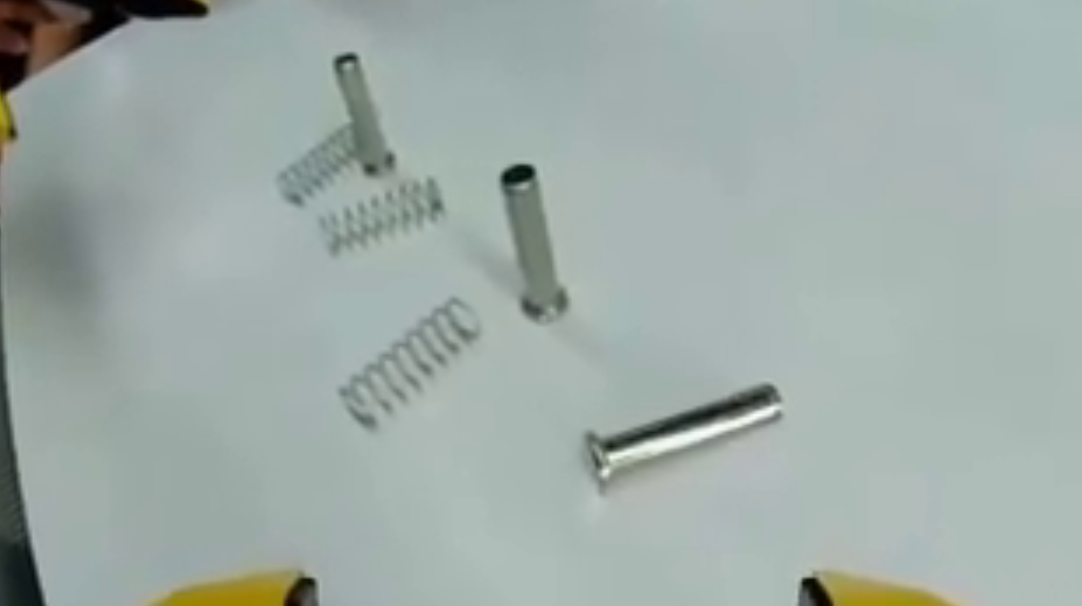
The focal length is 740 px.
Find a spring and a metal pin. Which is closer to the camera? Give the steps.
Spring: pixel (442, 331), depth ≈ 26.1 cm
Metal pin: pixel (754, 408), depth ≈ 21.2 cm
Compare the depths: 21.2 < 26.1
Closer to the camera: metal pin
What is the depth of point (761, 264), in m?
0.260
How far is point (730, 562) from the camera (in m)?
0.181
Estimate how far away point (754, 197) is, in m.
0.287
